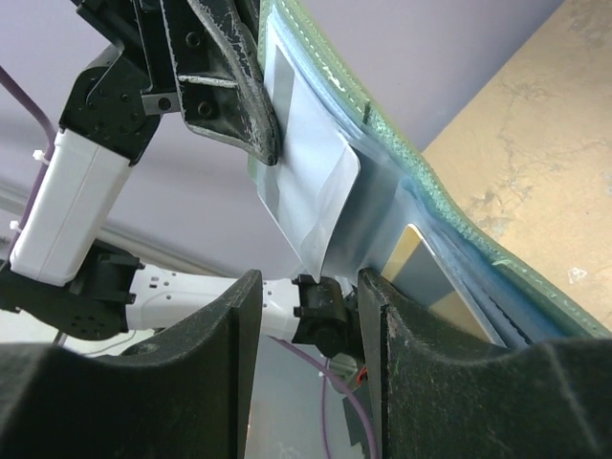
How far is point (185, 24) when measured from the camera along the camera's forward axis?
0.524 feet

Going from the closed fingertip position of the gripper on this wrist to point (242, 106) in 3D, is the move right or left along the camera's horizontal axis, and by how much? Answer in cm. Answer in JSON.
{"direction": "left", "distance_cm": 2.5}

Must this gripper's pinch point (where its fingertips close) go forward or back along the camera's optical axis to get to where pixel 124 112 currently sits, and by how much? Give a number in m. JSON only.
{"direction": "forward", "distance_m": 0.119}

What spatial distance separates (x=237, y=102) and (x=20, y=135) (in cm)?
61.5

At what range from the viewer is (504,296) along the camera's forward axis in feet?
0.29

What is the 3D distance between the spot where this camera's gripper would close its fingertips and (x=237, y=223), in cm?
60.9

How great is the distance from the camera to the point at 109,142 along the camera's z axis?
28.3 cm

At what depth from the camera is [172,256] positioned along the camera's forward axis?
0.76 metres

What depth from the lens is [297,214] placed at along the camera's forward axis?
13.9cm

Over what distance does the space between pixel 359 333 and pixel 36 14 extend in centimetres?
59.0

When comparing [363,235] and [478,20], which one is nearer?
[363,235]

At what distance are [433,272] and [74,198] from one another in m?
0.32

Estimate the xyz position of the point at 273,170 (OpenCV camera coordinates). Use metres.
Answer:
(-0.015, -0.025, 0.146)

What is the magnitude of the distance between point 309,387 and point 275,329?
225 millimetres

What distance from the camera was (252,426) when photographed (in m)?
0.72

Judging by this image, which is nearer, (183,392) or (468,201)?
(183,392)

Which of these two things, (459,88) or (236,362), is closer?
(236,362)

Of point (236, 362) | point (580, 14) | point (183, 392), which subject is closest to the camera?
point (183, 392)

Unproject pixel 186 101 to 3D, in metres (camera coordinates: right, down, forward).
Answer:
(-0.058, -0.062, 0.174)

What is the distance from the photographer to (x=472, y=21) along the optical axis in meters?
0.55

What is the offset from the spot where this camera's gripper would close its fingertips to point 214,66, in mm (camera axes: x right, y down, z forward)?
(-43, -91, 18)

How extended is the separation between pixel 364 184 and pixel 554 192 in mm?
406

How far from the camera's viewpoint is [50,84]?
0.54 meters

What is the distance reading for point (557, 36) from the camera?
1.648ft

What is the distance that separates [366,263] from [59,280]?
1.158ft

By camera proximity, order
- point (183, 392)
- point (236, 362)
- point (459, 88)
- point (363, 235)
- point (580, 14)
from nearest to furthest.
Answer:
point (183, 392) < point (236, 362) < point (363, 235) < point (580, 14) < point (459, 88)

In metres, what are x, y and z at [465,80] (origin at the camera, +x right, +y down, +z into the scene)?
(0.250, -0.251, 0.609)
